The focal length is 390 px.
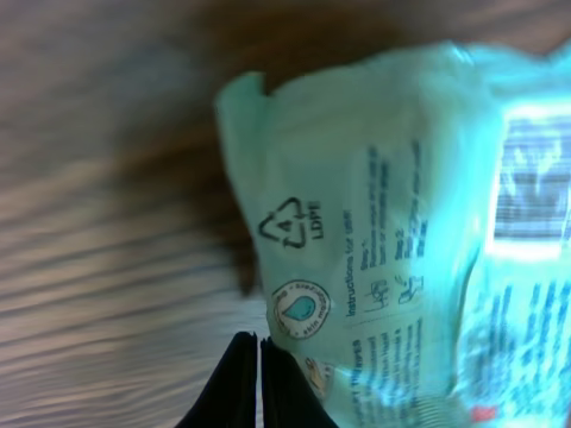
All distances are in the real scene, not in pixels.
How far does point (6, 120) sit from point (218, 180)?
49 millimetres

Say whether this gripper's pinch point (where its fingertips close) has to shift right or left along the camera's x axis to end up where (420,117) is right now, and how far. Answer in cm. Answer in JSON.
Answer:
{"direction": "right", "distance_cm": 3.1}

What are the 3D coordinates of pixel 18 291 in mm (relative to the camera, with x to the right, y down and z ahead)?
(-75, 22, 103)

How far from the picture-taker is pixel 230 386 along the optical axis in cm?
6.6

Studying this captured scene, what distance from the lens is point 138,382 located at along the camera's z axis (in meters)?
0.12

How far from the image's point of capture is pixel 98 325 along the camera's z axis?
0.11m

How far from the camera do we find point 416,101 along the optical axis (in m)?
0.07

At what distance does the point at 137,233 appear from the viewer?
97 mm

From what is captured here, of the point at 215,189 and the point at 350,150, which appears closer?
the point at 350,150

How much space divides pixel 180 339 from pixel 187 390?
0.072ft

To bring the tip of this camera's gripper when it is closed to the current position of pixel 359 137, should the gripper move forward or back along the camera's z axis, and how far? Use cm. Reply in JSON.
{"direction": "back", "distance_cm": 2.2}

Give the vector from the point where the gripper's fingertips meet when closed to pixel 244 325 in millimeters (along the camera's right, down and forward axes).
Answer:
(-6, -2, 17)

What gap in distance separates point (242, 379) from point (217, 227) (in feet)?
0.13

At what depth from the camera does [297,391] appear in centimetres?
6.5

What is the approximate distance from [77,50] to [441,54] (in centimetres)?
7.4

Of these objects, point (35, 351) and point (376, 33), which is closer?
point (376, 33)

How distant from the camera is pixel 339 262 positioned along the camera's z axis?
0.261 ft

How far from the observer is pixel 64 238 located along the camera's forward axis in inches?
3.79

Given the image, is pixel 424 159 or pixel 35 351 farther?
pixel 35 351

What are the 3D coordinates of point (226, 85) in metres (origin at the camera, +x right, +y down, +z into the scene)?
(-0.013, -0.028, 0.082)

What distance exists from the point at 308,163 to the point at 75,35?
0.179 ft

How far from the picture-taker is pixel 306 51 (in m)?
0.08

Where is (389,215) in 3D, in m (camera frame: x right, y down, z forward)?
(0.020, 0.000, 0.077)

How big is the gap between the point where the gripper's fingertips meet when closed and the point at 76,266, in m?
0.06
